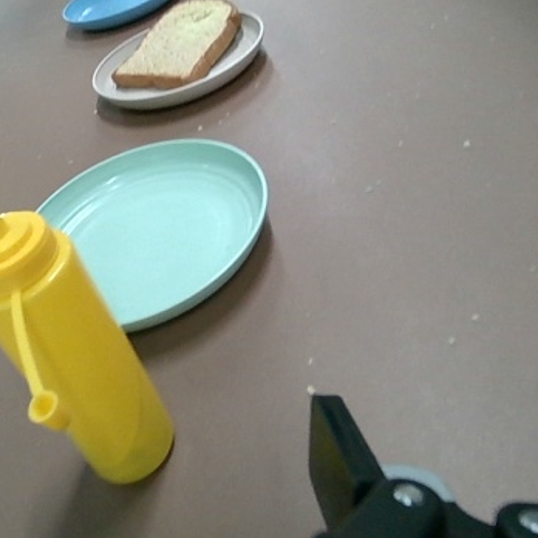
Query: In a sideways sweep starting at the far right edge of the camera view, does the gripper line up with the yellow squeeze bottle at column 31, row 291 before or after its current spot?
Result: after
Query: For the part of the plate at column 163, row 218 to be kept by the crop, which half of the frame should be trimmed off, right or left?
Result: right
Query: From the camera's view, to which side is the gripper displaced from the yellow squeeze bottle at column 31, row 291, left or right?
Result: right
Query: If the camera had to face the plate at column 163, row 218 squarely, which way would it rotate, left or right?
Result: left
